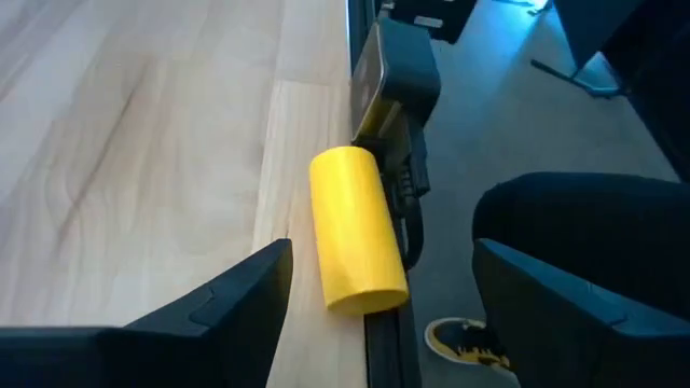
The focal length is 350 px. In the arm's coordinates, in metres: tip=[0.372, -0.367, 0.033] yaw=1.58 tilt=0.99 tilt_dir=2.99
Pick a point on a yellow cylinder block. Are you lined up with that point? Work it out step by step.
Yellow cylinder block: pixel (356, 231)
Where the gripper would land if lowered vertically: (373, 268)
Offset right in the picture ~ -0.005 m
Offset up in the picture ~ 0.012 m
Picture right, in the arm's axes = (cos(yaw), sin(yaw)) = (cos(1.58), sin(1.58)) = (-0.009, 1.000)
Picture up, in the arm's axes = (-sin(yaw), cos(yaw)) = (-1.000, -0.009)
Move = offset right * picture right + offset up * picture up = -0.005 * (-0.009, 1.000) + 0.012 * (-1.000, -0.009) = (-0.012, -0.005) m
New position = tip + move = (0.372, -0.367) + (-0.012, -0.005) = (0.360, -0.372) m
Distance to move = sqrt((-0.012)**2 + (-0.005)**2) = 0.013 m
Lined up (within 0.02 m)? 0.013 < 0.02, so yes
